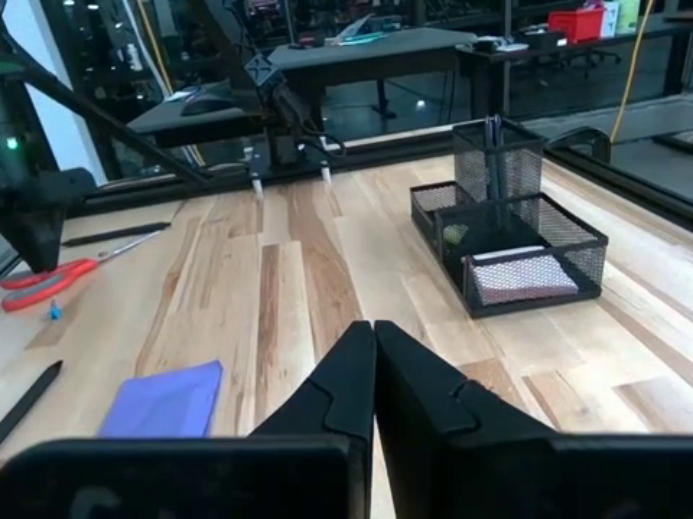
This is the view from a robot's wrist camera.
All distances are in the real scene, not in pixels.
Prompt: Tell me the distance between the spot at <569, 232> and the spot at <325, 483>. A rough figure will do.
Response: 0.42 m

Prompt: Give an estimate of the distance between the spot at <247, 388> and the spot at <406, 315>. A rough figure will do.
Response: 0.14 m

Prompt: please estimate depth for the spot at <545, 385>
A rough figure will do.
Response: 0.30 m

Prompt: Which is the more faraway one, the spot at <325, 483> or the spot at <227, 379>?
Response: the spot at <227, 379>

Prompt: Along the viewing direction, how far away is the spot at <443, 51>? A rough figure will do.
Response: 0.98 m

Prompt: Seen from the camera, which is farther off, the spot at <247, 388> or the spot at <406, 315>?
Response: the spot at <406, 315>

